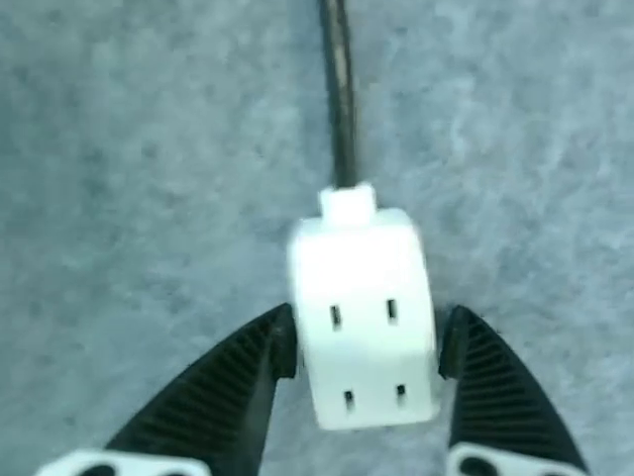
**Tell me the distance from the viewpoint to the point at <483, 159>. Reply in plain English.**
Seen from the camera, the point at <483, 159> lies at a depth of 10.2 centimetres.

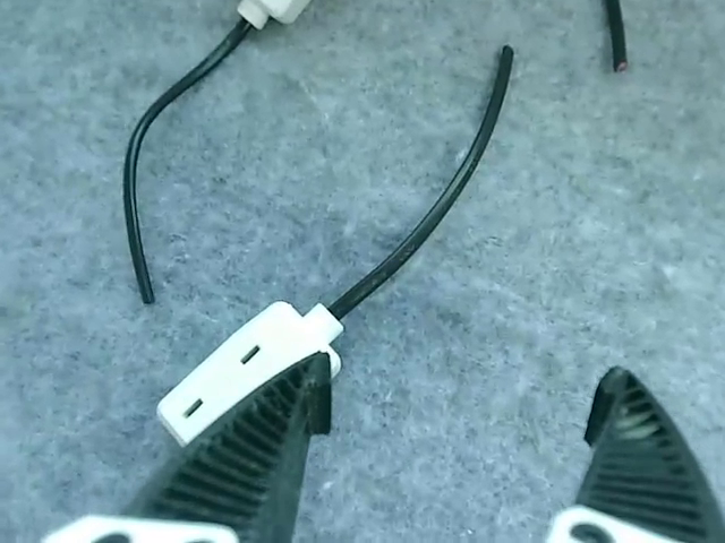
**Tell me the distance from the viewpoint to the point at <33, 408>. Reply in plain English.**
Seen from the camera, the point at <33, 408> lies at a depth of 17.1 centimetres.

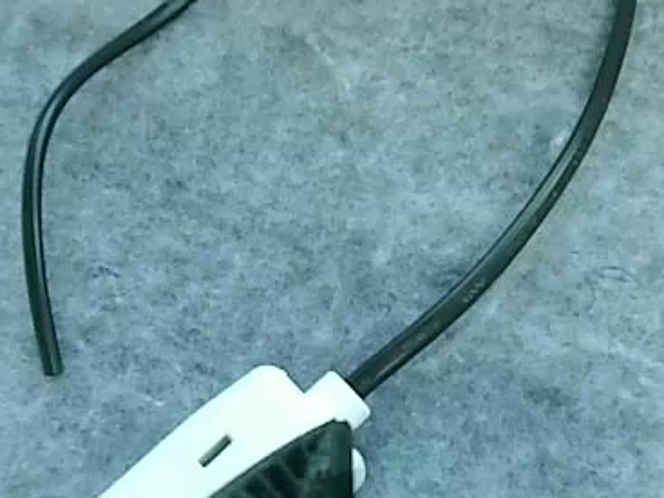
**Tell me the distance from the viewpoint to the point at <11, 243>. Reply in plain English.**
Seen from the camera, the point at <11, 243> lies at a depth of 19.9 centimetres.

